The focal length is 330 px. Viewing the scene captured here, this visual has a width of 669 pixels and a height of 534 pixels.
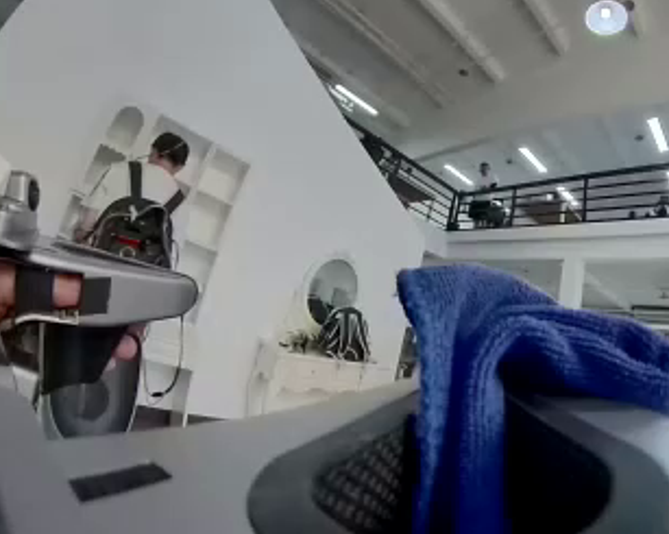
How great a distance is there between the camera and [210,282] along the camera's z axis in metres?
2.081

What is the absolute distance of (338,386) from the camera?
215.8cm

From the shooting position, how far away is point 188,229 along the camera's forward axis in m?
2.006

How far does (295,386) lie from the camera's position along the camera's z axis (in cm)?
203.3

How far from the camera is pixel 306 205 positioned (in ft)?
7.613

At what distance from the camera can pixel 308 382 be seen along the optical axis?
2066mm

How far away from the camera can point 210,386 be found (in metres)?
2.137

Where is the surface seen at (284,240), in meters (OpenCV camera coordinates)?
(-0.326, -0.165, 2.274)

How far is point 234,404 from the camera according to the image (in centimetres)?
222.0

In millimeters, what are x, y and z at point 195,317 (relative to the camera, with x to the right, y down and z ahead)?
(-814, 294, 2059)

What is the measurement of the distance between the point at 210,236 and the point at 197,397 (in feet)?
3.124

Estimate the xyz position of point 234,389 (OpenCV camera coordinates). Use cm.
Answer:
(-65.2, 75.6, 220.7)

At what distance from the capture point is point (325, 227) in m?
2.402
